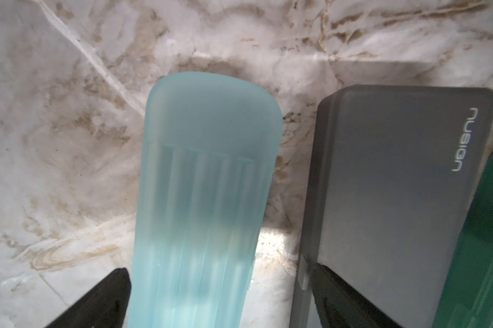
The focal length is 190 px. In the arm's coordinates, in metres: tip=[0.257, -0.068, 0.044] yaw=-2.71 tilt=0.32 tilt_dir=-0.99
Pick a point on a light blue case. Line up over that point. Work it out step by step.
Light blue case: pixel (207, 247)
Going straight down, the gripper lands at: (222, 251)
Error right in the picture ≈ -0.009 m
Error up in the picture ≈ 0.003 m
Picture right, in the arm's axes = (cos(yaw), sin(yaw)) = (cos(-2.71), sin(-2.71)) = (-0.908, -0.418)
Picture up, in the arm's axes = (-sin(yaw), cos(yaw)) = (0.418, -0.908)
Move = error right × picture right + error up × picture up = -0.009 × (-0.908, -0.418) + 0.003 × (0.418, -0.908) = (0.009, 0.001) m
Goal = tip + move = (0.257, -0.068) + (0.009, 0.001) = (0.266, -0.067) m
Length of the move = √(0.009² + 0.001²) = 0.009 m
Already lined up (within 0.02 m)? 0.009 < 0.02, so yes
